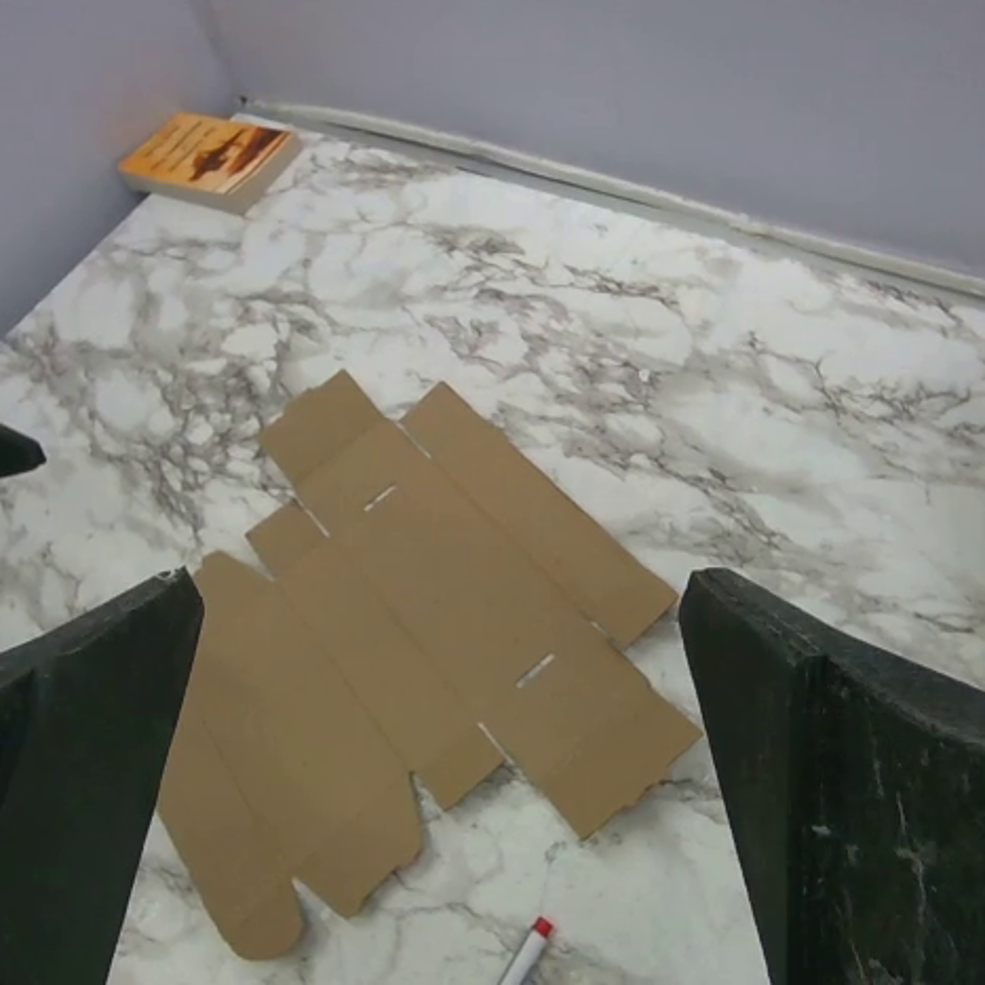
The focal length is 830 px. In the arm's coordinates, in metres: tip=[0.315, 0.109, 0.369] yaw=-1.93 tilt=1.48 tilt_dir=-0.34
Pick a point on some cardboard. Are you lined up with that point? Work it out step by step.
Cardboard: at (446, 614)
Where the gripper would land if lowered straight down: (610, 884)
Error right in the picture ≈ -0.090 m
Error up in the picture ≈ 0.165 m
Picture right, in the arm's axes = (cos(yaw), sin(yaw)) = (cos(-1.93), sin(-1.93)) = (-0.352, -0.936)
Picture up, in the arm's axes = (-sin(yaw), cos(yaw)) = (0.936, -0.352)
Move = error right × picture right + error up × picture up = -0.090 × (-0.352, -0.936) + 0.165 × (0.936, -0.352) = (0.186, 0.026) m
Target = tip + move = (0.315, 0.109) + (0.186, 0.026) = (0.501, 0.135) m
Distance to move = √(0.186² + 0.026²) = 0.188 m
Lined up (within 0.02 m)? 0.188 ≥ 0.02, so no
